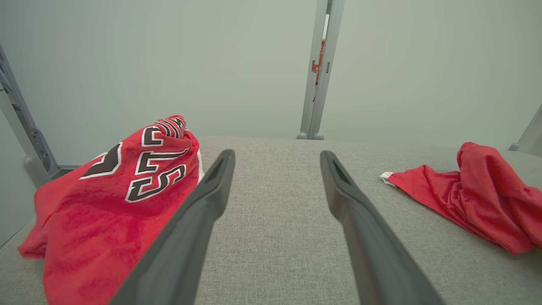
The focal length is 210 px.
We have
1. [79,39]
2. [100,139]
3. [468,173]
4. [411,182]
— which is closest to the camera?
[468,173]

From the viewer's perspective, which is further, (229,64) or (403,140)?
(403,140)

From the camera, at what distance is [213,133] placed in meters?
0.767

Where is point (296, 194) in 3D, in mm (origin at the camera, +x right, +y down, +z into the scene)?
(37, 68, 291)

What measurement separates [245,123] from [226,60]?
0.220 meters

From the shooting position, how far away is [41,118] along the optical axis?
0.701 m

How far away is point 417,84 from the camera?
71.3 cm

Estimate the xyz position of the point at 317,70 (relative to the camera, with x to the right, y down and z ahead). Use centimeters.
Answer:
(15.5, -24.8, 68.3)

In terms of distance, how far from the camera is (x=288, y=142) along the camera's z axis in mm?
445

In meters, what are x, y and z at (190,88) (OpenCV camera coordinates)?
(-0.267, -0.190, 0.686)

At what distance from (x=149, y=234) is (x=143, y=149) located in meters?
0.086

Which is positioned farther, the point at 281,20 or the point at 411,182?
the point at 281,20

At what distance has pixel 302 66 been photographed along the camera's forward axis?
0.672 meters

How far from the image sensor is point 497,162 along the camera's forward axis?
22.7cm

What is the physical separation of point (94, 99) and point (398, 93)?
1.054 metres

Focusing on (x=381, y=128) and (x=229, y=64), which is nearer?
(x=229, y=64)

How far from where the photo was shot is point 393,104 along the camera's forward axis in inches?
29.34

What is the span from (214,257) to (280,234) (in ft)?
0.248

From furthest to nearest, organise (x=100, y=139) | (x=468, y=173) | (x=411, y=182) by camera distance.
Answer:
(x=100, y=139) → (x=411, y=182) → (x=468, y=173)

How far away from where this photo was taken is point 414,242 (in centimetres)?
23.3

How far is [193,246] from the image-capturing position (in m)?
0.064

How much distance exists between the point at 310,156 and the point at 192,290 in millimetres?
339
